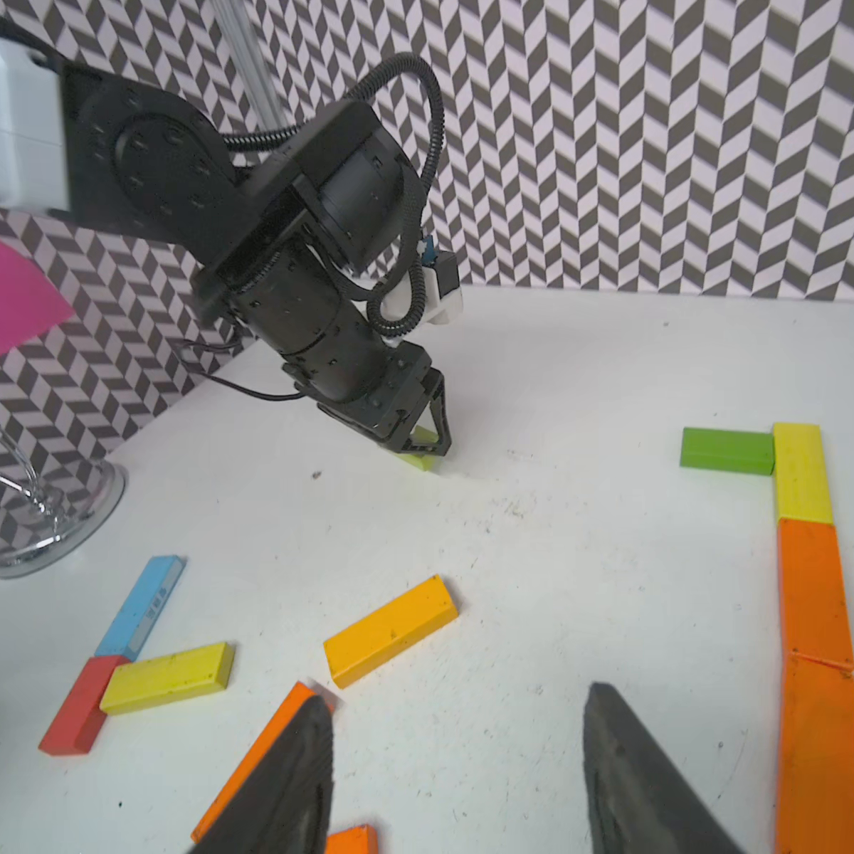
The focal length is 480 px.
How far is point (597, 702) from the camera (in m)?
0.086
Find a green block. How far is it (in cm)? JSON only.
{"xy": [714, 449], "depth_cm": 35.1}
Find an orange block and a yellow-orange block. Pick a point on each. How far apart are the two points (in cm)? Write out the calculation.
Orange block: at (808, 544), depth ≈ 28.8 cm
Yellow-orange block: at (419, 612), depth ≈ 31.4 cm
Gap in the image plane ≈ 23.8 cm
Depth gap = 31.4 − 28.8 = 2.6 cm
Distance = √(gap in the image plane² + depth gap²) = √(23.8² + 2.6²) = 23.9 cm
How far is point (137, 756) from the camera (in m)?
0.304
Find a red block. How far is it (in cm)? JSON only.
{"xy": [77, 721], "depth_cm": 32.1}
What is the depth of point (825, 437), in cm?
35.6
